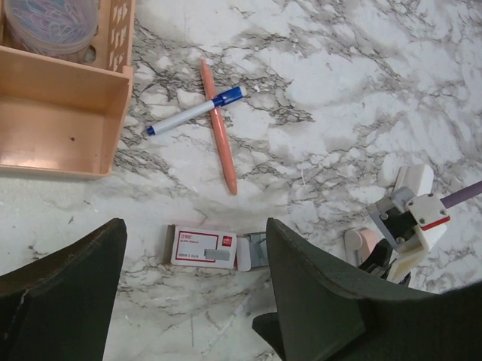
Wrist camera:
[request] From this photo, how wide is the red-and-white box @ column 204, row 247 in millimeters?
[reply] 35 millimeters
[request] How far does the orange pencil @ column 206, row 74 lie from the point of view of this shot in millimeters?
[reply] 332 millimeters
